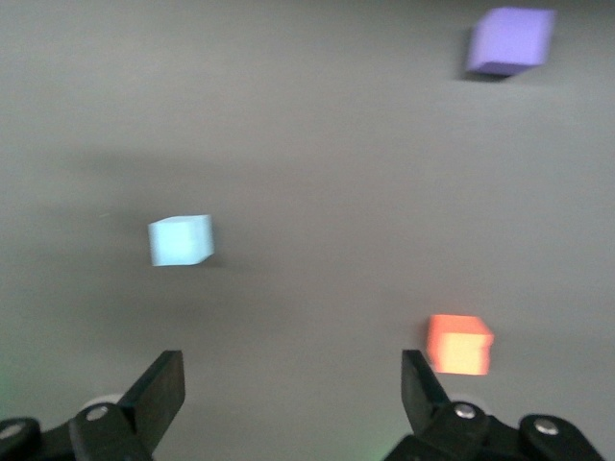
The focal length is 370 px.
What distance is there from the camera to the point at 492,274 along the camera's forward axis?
55.5 centimetres

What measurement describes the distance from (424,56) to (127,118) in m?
0.435

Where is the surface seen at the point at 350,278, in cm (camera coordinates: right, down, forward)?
(6.2, 7.1, 57.1)

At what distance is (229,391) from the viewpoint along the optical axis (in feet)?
2.048

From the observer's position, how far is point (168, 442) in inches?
25.71

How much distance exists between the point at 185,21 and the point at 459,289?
0.556 m

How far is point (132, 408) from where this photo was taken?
11.4 centimetres

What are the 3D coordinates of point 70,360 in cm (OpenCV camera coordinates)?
(-41.3, 22.2, 63.5)

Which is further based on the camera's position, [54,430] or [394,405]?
[394,405]

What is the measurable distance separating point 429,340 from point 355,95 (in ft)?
1.270

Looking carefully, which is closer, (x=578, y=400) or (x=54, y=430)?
(x=54, y=430)

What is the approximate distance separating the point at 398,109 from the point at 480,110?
11.3cm

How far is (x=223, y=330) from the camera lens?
60.4cm

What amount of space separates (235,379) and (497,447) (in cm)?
58.2

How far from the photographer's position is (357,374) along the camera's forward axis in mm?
601

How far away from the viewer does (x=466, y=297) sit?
56.4cm

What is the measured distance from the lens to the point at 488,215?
53.8 cm

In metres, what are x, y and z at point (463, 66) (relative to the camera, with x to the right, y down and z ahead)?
(0.209, -0.225, 0.502)

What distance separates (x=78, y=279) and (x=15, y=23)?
1.267ft

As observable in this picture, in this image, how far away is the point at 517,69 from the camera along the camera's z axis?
467 millimetres

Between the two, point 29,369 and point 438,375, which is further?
point 29,369

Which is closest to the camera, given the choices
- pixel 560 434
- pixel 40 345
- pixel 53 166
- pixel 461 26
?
pixel 560 434

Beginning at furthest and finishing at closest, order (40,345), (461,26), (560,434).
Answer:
(40,345), (461,26), (560,434)
